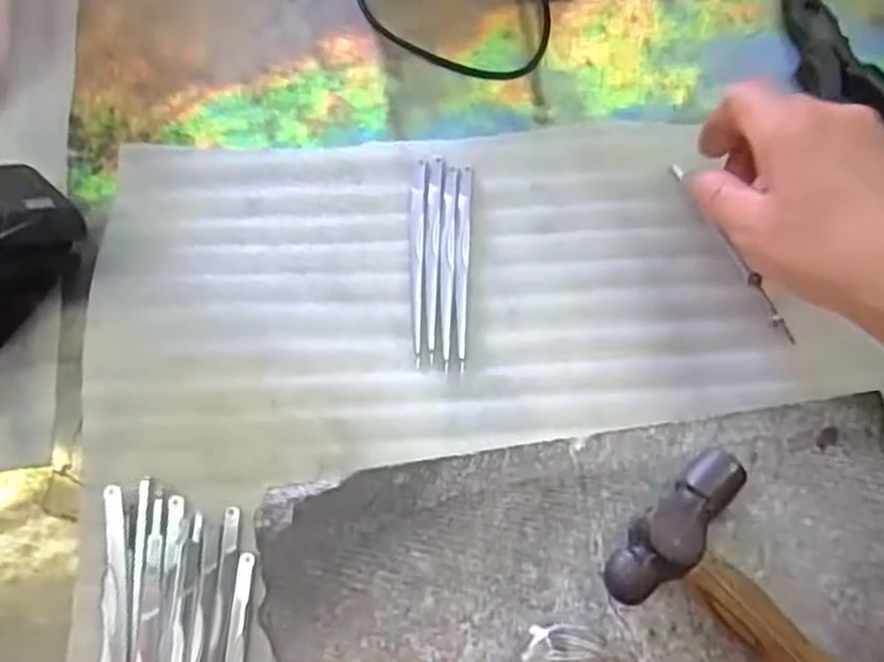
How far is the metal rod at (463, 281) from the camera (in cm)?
35.0
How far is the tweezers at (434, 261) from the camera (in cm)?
35.0
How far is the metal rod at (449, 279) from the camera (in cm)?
34.9
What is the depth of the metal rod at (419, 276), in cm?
35.0
